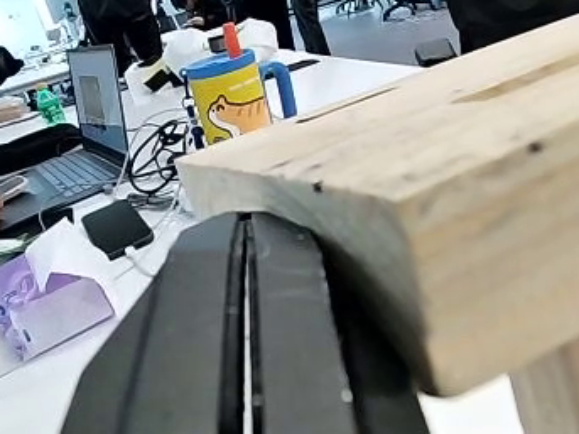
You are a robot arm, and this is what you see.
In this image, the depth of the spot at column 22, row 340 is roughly 19.0 inches.
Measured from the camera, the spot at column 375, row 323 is 2.9 inches away.
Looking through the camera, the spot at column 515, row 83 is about 3.8 inches away.
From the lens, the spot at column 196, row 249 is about 3.2 inches away.
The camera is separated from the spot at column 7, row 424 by 16.3 inches.
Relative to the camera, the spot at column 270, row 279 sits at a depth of 2.9 inches.
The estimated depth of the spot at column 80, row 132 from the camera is 47.2 inches.
